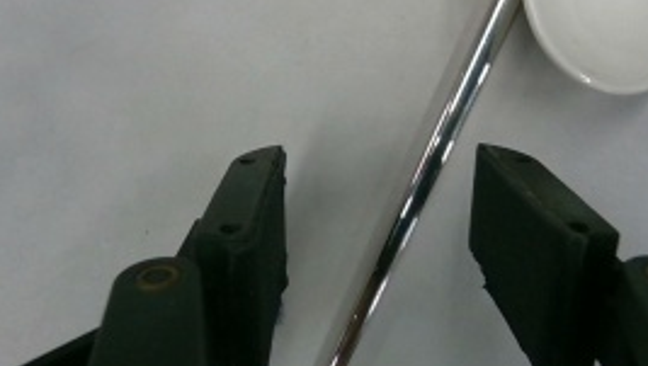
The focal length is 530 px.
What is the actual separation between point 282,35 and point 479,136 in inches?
2.07

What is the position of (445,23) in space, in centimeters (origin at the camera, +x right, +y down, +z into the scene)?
(2.9, -3.8, 12.1)

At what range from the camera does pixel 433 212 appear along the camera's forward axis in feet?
0.417

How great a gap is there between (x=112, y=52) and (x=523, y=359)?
0.124 metres

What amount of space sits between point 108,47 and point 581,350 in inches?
4.47

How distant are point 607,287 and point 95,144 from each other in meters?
0.110

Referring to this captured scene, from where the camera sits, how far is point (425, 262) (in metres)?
0.129

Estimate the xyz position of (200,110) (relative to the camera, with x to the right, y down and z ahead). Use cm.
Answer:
(-2.9, -1.7, 12.4)

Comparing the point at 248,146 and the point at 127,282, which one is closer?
the point at 127,282

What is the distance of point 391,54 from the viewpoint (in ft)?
0.401

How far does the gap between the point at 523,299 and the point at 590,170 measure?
58mm

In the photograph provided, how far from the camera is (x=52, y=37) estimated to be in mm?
122

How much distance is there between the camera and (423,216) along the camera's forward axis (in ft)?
0.418

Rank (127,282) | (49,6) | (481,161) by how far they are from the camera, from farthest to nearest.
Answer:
1. (49,6)
2. (481,161)
3. (127,282)

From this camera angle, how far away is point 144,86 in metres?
0.123

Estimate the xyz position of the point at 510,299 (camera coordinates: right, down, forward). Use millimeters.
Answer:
(31, 19, 88)

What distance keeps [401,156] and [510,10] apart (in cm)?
4.3

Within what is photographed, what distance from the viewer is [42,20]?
0.122 metres

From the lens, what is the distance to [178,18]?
0.121 meters

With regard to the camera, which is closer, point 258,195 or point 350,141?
point 258,195

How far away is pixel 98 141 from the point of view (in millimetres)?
125

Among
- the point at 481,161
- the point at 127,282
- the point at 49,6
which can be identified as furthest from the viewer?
the point at 49,6

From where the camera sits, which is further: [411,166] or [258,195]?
[411,166]
